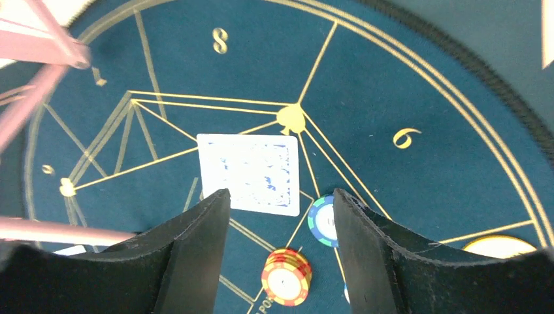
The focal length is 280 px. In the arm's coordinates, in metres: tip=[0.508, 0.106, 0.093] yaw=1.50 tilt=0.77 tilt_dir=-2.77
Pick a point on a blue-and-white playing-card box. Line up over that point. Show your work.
Blue-and-white playing-card box: pixel (249, 163)
Going straight down, the gripper lands at: (314, 184)
Offset right in the picture ~ -0.054 m
Offset up in the picture ~ 0.013 m
Picture right, in the arm's axes = (cos(yaw), sin(yaw)) = (cos(1.50), sin(1.50)) = (0.071, 0.997)
Picture up, in the arm's axes = (-sin(yaw), cos(yaw)) = (-0.997, 0.071)
Move = offset right * picture right + offset up * picture up = -0.054 * (0.071, 0.997) + 0.013 * (-0.997, 0.071) = (-0.017, -0.053) m
Target = tip + move = (0.508, 0.106) + (-0.017, -0.053) = (0.491, 0.053) m
Length of the move = sqrt((-0.017)**2 + (-0.053)**2) = 0.056 m
Lined up to begin with (within 0.02 m)? 0.056 >= 0.02, so no
